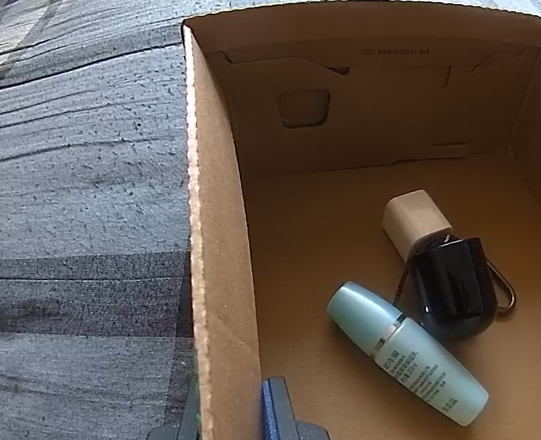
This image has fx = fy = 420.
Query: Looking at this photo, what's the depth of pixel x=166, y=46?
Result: 0.387 m
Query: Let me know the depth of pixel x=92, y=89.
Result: 0.357 m
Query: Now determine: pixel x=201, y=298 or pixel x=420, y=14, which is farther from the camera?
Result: Pixel x=420, y=14
